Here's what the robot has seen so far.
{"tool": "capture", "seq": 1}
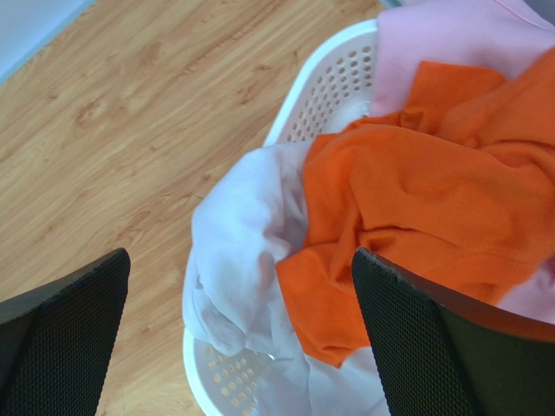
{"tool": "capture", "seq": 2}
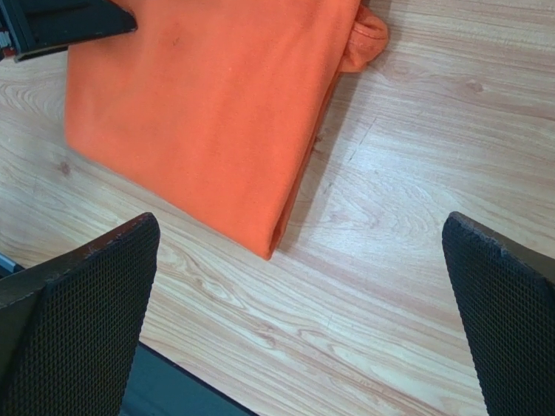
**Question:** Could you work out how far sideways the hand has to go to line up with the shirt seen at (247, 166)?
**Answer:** 3.7 centimetres left.

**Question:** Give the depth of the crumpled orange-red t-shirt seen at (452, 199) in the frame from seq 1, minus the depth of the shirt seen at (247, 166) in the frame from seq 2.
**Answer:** -9.2 centimetres.

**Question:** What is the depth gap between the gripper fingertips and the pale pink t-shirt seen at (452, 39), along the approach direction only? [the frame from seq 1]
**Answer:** Approx. 17.9 centimetres.

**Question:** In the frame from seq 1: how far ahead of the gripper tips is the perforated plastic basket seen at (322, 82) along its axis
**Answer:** Approx. 21.3 centimetres.

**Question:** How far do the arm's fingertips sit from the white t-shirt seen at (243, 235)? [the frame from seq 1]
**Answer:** Approx. 13.7 centimetres.

